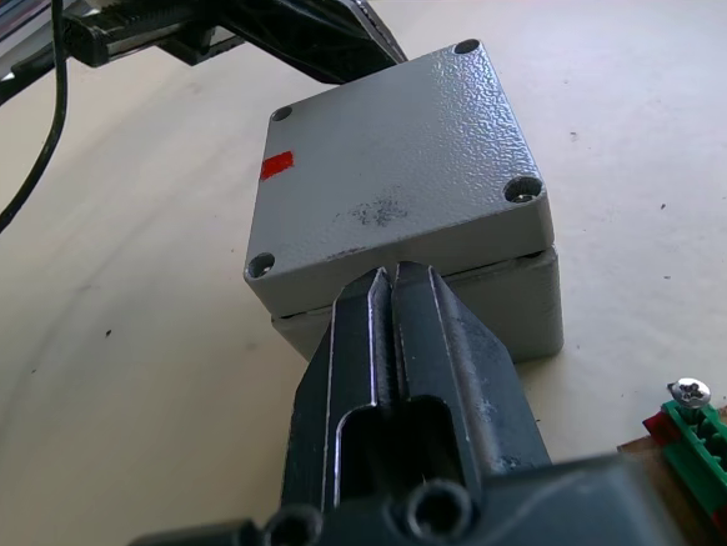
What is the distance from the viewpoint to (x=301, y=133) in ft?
0.459

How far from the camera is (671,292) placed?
0.463 feet

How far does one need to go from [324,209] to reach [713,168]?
140 mm

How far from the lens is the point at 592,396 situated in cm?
12.9

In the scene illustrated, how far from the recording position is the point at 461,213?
100 millimetres

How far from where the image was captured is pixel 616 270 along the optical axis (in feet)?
0.492

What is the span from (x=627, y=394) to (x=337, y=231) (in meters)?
0.086

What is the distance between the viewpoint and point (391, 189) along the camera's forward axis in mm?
113

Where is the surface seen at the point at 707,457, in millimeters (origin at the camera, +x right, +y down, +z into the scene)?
(71, 38, 101)

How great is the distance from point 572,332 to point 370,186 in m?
0.075

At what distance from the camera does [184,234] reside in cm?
25.7

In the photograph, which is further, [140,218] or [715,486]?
[140,218]

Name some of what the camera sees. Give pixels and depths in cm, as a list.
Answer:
- lid [397,170]: 11.7 cm

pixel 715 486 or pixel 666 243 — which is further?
pixel 666 243

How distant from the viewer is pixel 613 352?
0.135m

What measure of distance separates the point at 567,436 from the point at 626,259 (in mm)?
61

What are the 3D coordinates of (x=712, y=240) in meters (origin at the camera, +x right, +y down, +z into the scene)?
(0.107, -0.010, 0.149)

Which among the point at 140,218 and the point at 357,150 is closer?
the point at 357,150
